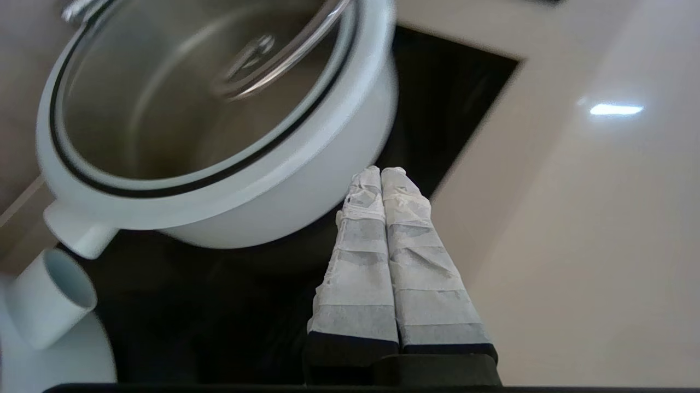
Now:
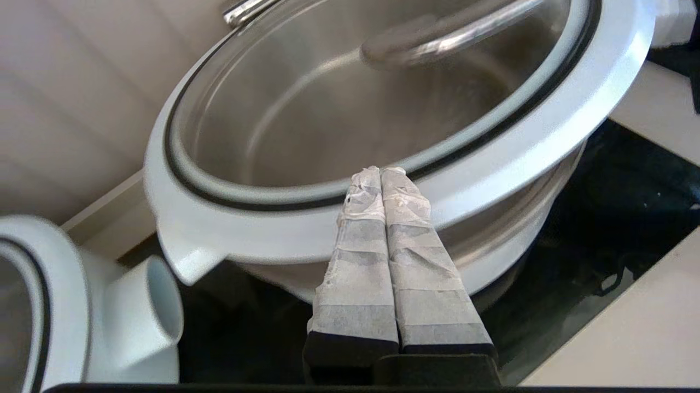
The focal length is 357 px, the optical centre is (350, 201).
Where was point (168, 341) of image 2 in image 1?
[84, 310]
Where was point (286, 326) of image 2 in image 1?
[201, 277]
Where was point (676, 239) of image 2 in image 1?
[489, 112]
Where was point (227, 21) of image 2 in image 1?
[67, 19]
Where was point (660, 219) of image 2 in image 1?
[477, 101]
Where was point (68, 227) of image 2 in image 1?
out of view
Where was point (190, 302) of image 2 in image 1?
[109, 288]
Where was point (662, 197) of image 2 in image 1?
[476, 84]
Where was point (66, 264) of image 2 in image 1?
out of view
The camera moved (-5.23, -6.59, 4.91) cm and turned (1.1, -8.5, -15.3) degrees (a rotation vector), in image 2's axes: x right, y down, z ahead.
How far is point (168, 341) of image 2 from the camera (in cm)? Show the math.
In image 1: (84, 310)
Lens distortion: small
With the camera's turn undone = (84, 310) rotated by (-1.1, 8.5, 15.3) degrees = (140, 246)
Parallax in y = 246 − 341 = -95 px
Pixels from centre = 246 − 201 = 45 px
Depth = (focal length × move down − pixels from centre × move ahead) / parallax = (357 × (-6.59) − 45 × 4.91) / (-95) = (-2352.63 − 220.95) / (-95) = -2573.58 / (-95) = 27.1 cm
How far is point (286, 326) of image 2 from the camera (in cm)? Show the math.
In image 1: (201, 277)
Lens distortion: small
With the camera's turn undone = (201, 277) rotated by (-1.1, 8.5, 15.3) degrees = (244, 247)
Parallax in y = 247 − 326 = -79 px
Pixels from centre = 247 − 201 = 46 px
Depth = (focal length × move down − pixels from centre × move ahead) / parallax = (357 × (-6.59) − 46 × 4.91) / (-79) = (-2352.63 − 225.86) / (-79) = -2578.49 / (-79) = 32.6 cm
